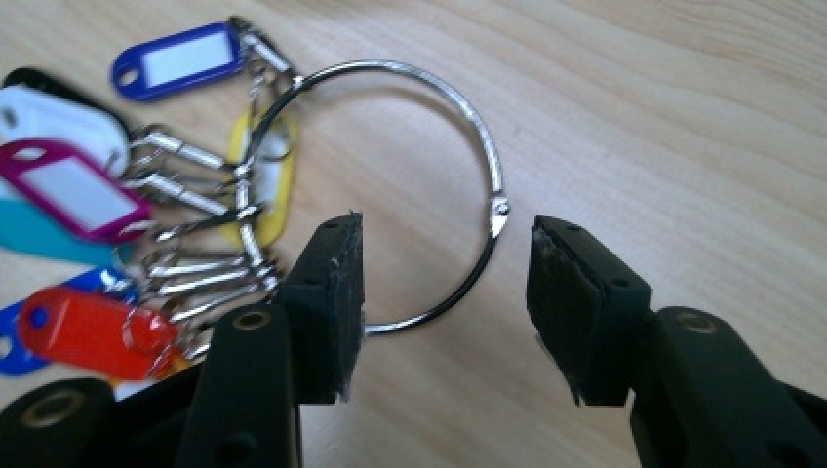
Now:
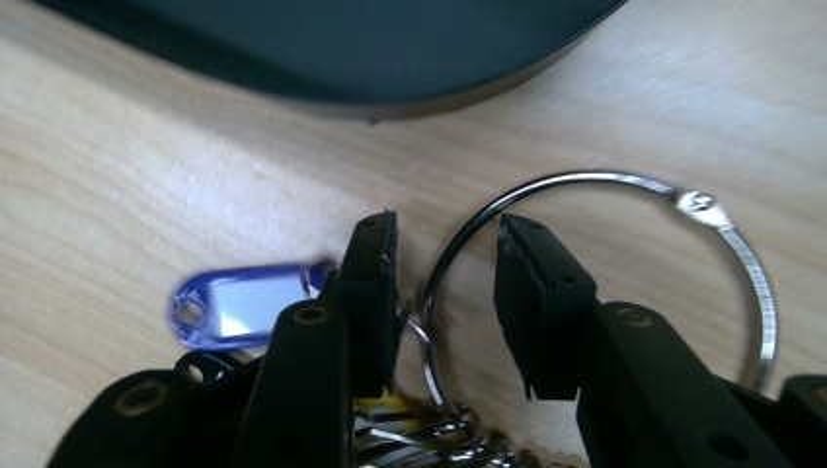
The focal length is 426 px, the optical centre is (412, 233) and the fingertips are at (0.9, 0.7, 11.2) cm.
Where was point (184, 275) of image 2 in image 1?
[122, 47]
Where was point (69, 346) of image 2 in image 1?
out of view
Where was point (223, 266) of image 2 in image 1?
[154, 37]
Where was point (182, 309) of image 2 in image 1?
[120, 74]
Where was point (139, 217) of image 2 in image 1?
out of view
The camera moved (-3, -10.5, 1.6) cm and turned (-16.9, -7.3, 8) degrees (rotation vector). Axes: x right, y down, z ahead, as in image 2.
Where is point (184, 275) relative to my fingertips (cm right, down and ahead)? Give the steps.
Match in image 1: (122, 47)
Lens distortion: small
Without the rotation = (122, 47) rotated by (16.9, 7.3, -8) degrees = (121, -57)
Disparity in y = -57 - 275 = -332 px
Pixels from centre = -57 - 233 = -290 px
Depth = (focal length · move down - pixels from centre · move ahead) / disparity = (426 · (-10.5) - (-290) · 1.6) / (-332) = (-4473 - (-464)) / (-332) = -4009 / (-332) = 12.1 cm
Right of the camera = (x - centre x) · depth / focal length = (184 - 412) · 12.1 / 426 = -6.5 cm
Down from the camera = (y - centre y) · depth / focal length = (275 - 233) · 12.1 / 426 = 1.2 cm
Offset = (right, down, depth) - fingertips = (-6.5, 1.2, 12.1) - (0.9, 0.7, 11.2) = (-7.4, 0.5, 0.9) cm
Between the fingers? no
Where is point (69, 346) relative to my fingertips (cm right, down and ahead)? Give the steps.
Match in image 1: out of view, so can't triangulate
Depth by eye ≈ 12.7 cm
Right of the camera ≈ -10.4 cm
Down from the camera ≈ 3.4 cm
Offset = (right, down, depth) - fingertips = (-10.4, 3.4, 12.7) - (0.9, 0.7, 11.2) = (-11.3, 2.7, 1.5) cm
Between the fingers? no
